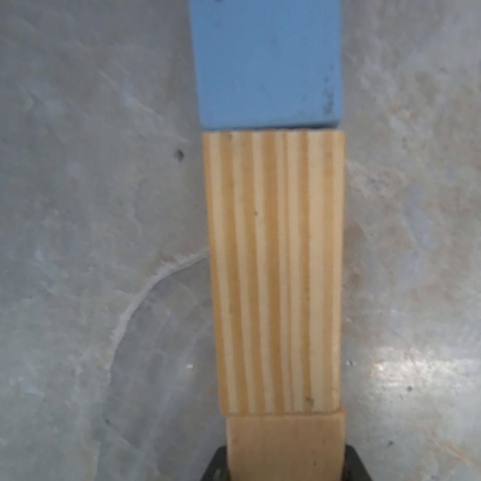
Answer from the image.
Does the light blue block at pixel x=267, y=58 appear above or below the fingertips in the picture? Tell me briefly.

In the picture, the light blue block at pixel x=267, y=58 is above the fingertips.

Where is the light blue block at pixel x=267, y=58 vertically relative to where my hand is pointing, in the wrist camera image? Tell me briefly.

About 95 mm up.

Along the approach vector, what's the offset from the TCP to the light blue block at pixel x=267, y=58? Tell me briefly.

It's 7 mm.

